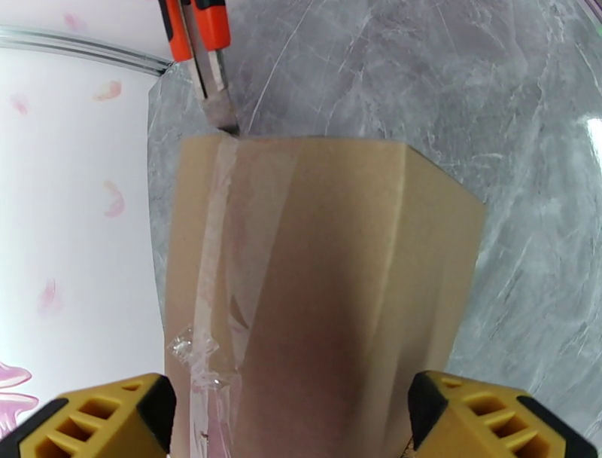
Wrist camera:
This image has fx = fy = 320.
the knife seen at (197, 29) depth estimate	4.3 inches
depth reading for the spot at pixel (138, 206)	20.5 inches
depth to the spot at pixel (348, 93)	11.1 inches
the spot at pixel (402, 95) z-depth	9.7 inches
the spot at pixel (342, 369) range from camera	3.8 inches
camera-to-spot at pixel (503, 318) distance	7.7 inches
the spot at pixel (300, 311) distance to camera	4.2 inches
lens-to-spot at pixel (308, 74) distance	12.2 inches
